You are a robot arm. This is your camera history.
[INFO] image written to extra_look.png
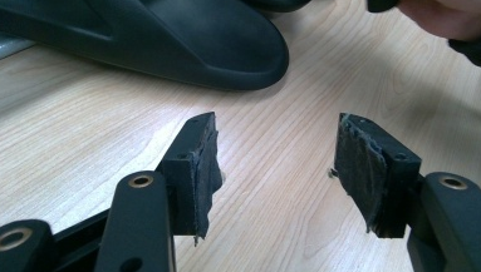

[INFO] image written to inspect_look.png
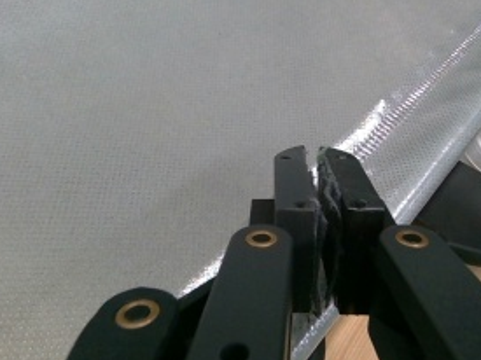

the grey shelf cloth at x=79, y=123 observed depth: 14.1 centimetres.
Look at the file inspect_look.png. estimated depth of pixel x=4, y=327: 11.3 centimetres.
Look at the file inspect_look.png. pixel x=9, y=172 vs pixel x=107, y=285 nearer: Pixel x=107, y=285.
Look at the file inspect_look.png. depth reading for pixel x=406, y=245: 6.6 centimetres.
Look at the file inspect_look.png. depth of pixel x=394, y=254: 6.4 centimetres.
